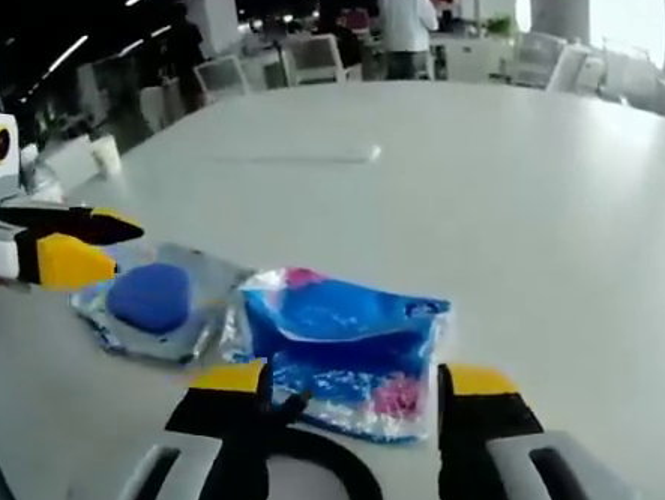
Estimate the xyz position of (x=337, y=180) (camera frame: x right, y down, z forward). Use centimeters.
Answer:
(0.6, -8.8, 39.8)

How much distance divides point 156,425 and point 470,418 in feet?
0.673

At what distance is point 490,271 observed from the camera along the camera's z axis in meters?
0.240

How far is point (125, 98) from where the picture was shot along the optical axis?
3.882 metres

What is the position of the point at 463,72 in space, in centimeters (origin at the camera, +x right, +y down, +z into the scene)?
(118.4, -160.5, 239.7)

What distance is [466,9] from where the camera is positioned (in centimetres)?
385.5

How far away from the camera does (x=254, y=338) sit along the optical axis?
20.4cm

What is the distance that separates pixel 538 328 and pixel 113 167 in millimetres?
819

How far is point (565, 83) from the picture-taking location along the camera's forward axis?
113.0 cm

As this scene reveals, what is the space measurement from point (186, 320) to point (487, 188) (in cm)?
34.0

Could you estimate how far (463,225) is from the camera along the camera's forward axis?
0.290 meters

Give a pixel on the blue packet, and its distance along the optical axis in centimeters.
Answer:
(350, 338), 18.3 centimeters

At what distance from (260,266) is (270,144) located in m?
0.330

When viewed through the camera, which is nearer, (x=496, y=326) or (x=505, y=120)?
(x=496, y=326)

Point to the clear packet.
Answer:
(153, 298)

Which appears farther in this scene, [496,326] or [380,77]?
[380,77]

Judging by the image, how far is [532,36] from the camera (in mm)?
1980

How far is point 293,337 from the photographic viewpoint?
0.191 meters
